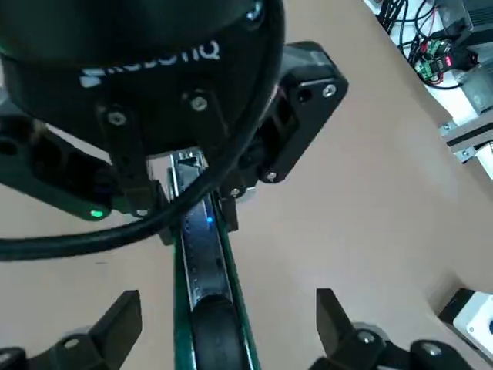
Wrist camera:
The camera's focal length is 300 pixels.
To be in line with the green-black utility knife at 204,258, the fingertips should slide 1 centimetre to the left.
